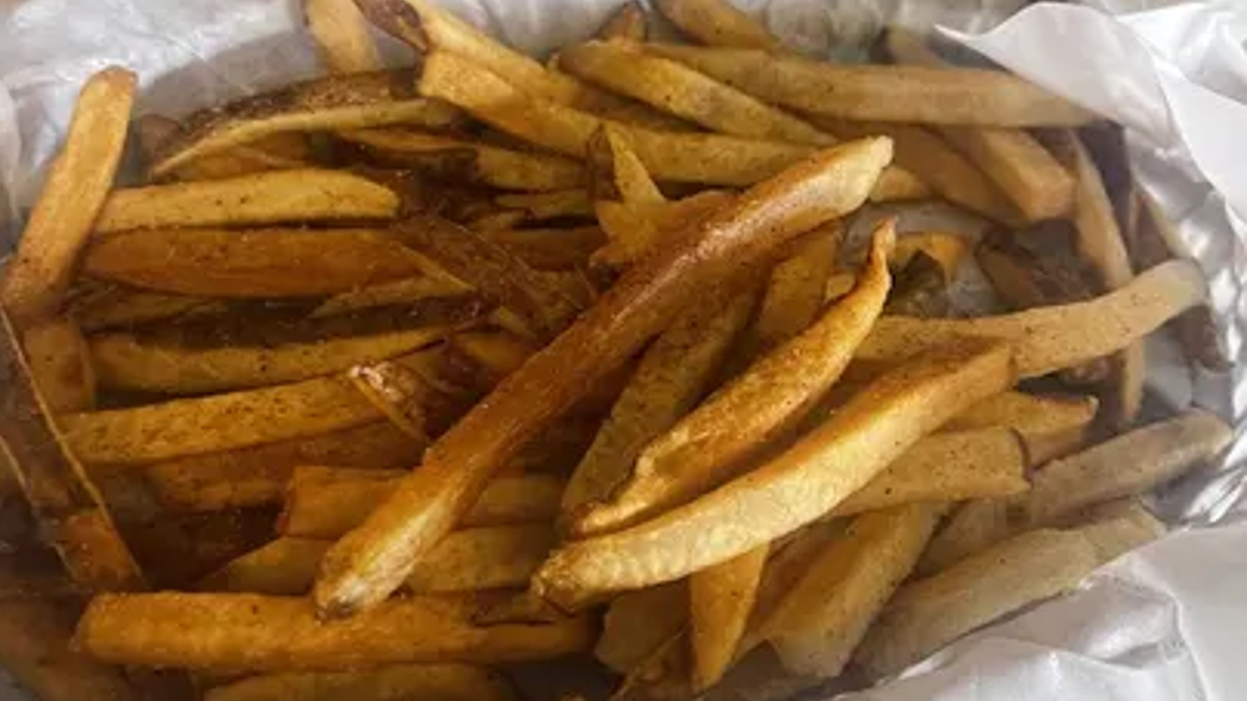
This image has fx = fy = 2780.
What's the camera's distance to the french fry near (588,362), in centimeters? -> 48.3 cm.
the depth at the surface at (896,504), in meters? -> 0.481 m.
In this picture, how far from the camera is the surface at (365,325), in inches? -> 19.9 in.
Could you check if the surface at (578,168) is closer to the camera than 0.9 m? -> Yes.
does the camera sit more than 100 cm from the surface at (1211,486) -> No.
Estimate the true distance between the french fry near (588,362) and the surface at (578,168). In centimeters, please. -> 6.2 cm.
